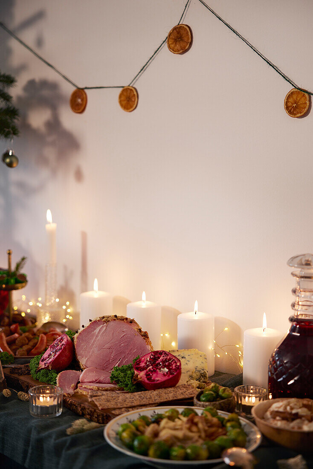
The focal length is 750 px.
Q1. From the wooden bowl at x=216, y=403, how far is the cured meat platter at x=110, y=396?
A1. ~0.21 m

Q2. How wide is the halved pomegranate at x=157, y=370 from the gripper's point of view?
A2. ~0.10 m

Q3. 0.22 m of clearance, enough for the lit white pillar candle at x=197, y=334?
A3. yes

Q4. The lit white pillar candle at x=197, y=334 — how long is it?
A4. ~0.15 m

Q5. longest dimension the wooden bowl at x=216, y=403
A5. ~0.08 m

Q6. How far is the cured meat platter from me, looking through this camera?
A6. ~1.47 m

